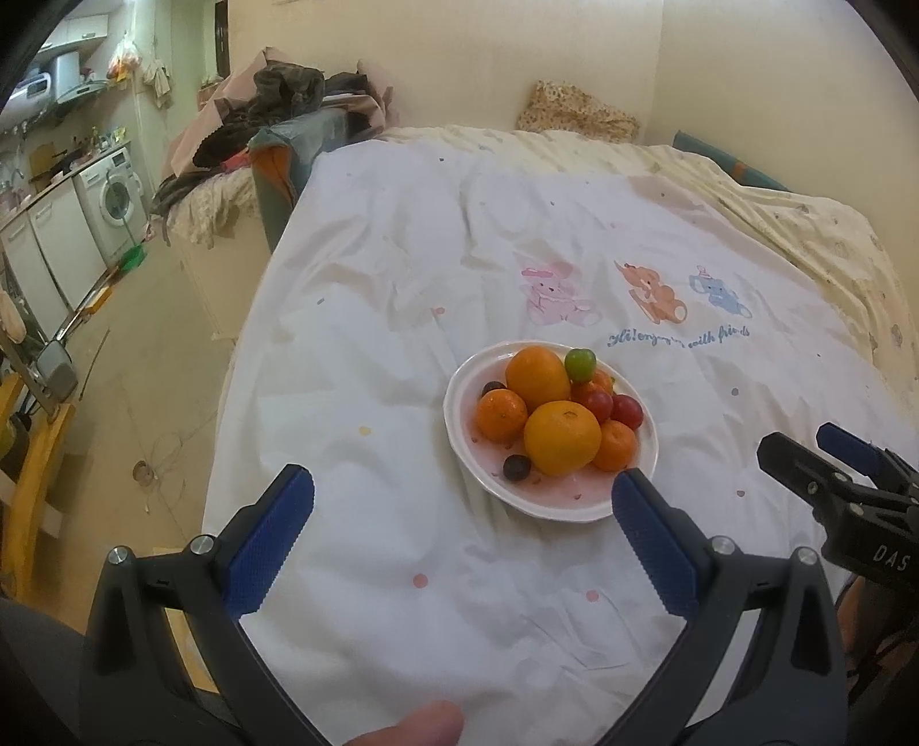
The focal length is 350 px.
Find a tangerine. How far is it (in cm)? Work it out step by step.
Location: (537, 374)
Edge pixels: (508, 387), (564, 366)
Apparent span = √((564 - 508)² + (387 - 366)²) = 60 px
True span ≈ 5.3 cm
Depth = focal length · true span / apparent span = 350 · 5.3 / 60 = 30.9 cm
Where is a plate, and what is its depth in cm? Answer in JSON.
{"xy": [575, 498], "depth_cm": 26.3}
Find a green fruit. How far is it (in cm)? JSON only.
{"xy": [579, 361], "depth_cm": 30.7}
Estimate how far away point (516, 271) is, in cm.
46.9
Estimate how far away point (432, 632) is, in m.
0.180
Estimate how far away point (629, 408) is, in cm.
29.9
